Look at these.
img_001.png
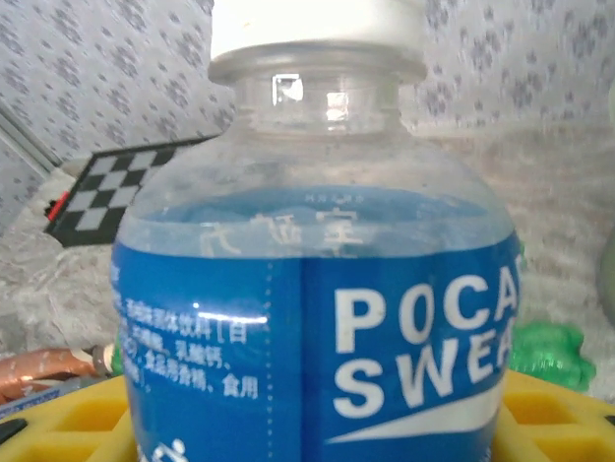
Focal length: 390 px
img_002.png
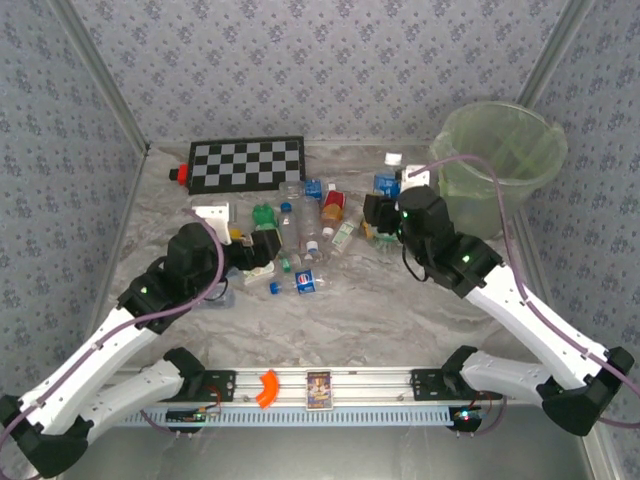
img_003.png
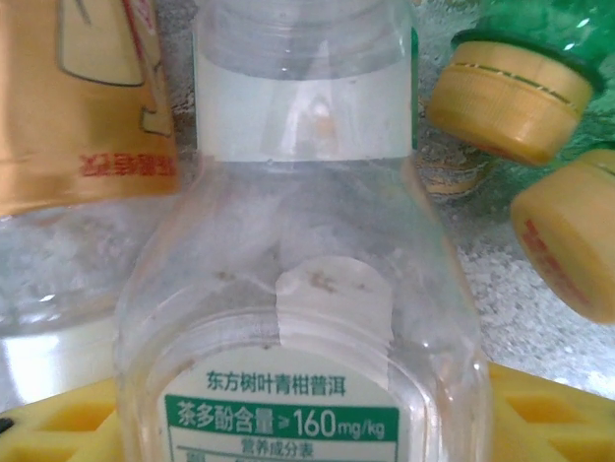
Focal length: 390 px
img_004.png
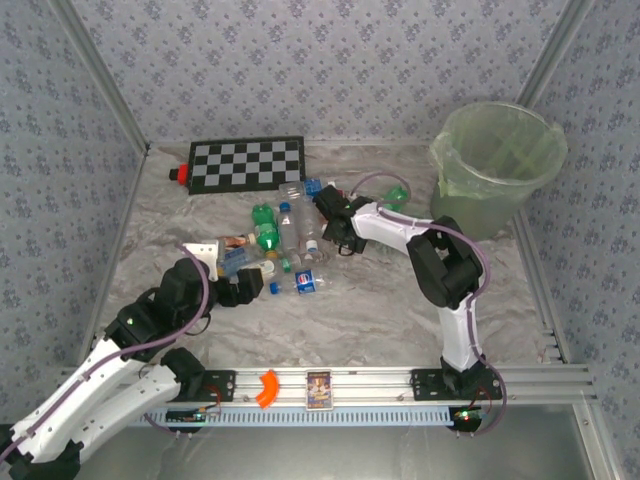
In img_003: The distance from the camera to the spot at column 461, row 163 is 105 mm.
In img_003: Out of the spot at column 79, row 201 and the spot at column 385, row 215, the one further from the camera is the spot at column 385, row 215.
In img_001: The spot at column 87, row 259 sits 583 mm from the camera.
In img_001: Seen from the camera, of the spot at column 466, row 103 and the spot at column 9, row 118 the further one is the spot at column 9, row 118.
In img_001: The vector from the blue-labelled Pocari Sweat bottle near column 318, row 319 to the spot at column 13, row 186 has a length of 915 mm.
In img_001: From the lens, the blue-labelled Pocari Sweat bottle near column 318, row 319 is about 49 mm away.
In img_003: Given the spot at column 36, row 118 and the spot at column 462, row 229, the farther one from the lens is the spot at column 462, row 229.
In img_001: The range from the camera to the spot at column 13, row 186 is 750 mm.
